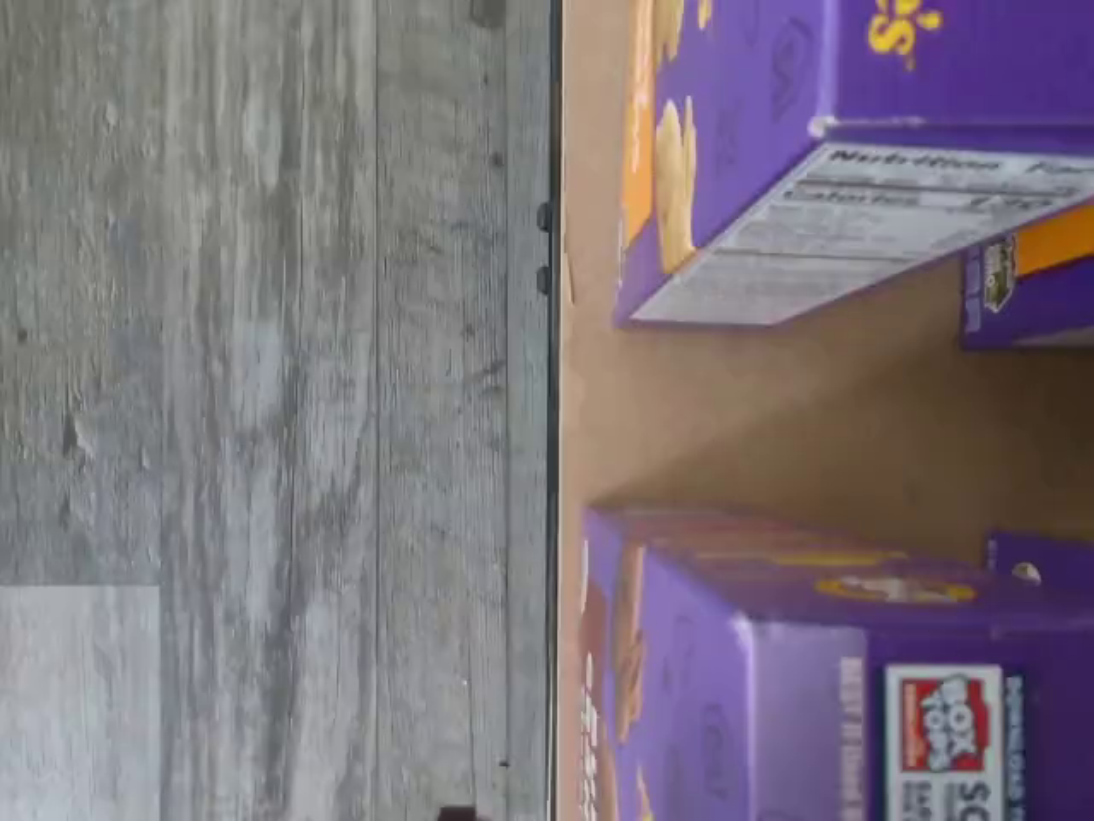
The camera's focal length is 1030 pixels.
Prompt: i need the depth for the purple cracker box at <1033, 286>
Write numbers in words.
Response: Two hundred seventy-three millimetres

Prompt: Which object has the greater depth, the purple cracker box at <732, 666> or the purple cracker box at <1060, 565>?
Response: The purple cracker box at <1060, 565>

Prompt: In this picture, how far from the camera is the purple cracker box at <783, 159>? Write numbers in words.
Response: One hundred twenty-seven millimetres

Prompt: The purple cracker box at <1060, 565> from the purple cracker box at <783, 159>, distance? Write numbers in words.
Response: One hundred ninety-four millimetres

